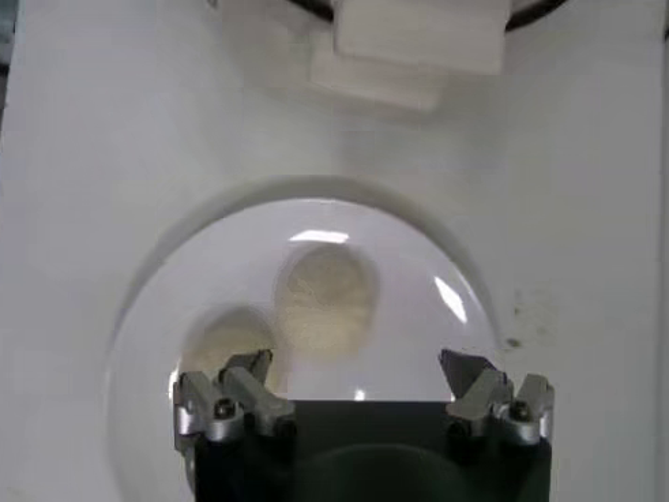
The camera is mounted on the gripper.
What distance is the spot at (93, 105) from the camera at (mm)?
Roughly 354 millimeters

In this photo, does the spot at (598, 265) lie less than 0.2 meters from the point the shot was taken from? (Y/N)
N

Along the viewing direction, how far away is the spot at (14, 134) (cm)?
Roughly 34.7 centimeters

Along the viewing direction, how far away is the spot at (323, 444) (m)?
Roughly 0.141 meters

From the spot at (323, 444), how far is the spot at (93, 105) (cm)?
Roughly 33.6 centimeters

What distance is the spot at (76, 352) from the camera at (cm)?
Roughly 33.9 centimeters

